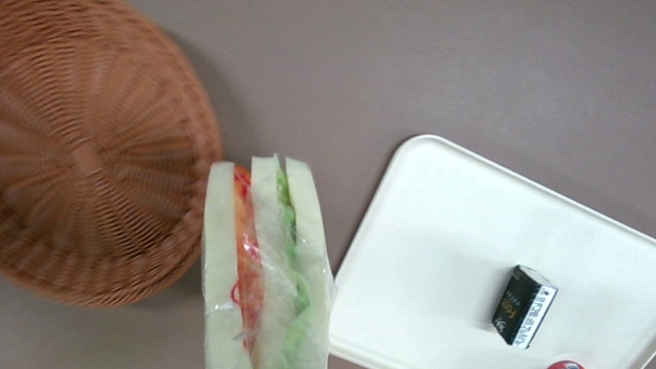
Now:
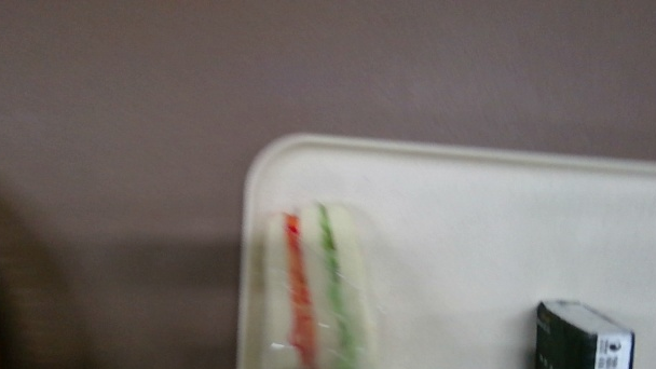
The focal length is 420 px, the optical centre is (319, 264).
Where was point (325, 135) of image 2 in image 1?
[446, 138]
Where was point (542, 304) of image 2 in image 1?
[518, 266]
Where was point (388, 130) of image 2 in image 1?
[480, 147]
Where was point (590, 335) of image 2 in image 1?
[539, 284]
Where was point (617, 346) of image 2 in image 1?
[548, 293]
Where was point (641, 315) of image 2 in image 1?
[562, 287]
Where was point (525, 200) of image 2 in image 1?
[533, 209]
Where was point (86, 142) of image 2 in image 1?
[311, 93]
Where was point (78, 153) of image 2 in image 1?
[303, 97]
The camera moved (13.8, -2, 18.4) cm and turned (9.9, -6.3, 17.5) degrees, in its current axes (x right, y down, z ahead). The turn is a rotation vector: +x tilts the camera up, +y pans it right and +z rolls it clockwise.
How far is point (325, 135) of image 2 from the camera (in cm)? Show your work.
Match in image 1: (446, 138)
Lens distortion: small
Corrected for the turn = (446, 138) rotated by (-9.9, 6.3, -17.5) degrees = (458, 171)
Parallax in x = 458 − 325 = 133 px
Pixels from centre = 458 − 319 = 139 px
Depth = (focal length × move right − pixels from centre × move ahead) / parallax = (420 × 13.8 − 139 × 18.4) / 133 = (5796 − 2557.6) / 133 = 3238.4 / 133 = 24.3 cm
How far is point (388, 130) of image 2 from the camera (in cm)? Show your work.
Match in image 1: (480, 147)
Lens distortion: small
Corrected for the turn = (480, 147) rotated by (-9.9, 6.3, -17.5) degrees = (494, 168)
Parallax in x = 494 − 388 = 106 px
Pixels from centre = 494 − 319 = 175 px
Depth = (focal length × move right − pixels from centre × move ahead) / parallax = (420 × 13.8 − 175 × 18.4) / 106 = (5796 − 3220) / 106 = 2576 / 106 = 24.3 cm
